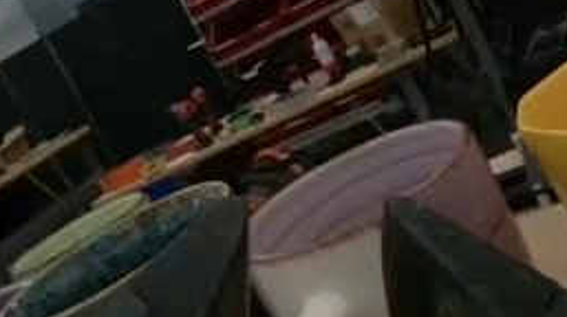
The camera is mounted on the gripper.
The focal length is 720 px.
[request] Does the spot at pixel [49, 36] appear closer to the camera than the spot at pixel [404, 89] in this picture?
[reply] Nope.
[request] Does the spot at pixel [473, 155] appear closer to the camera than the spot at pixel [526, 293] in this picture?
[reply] Nope.
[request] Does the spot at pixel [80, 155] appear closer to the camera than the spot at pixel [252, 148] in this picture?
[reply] Nope.
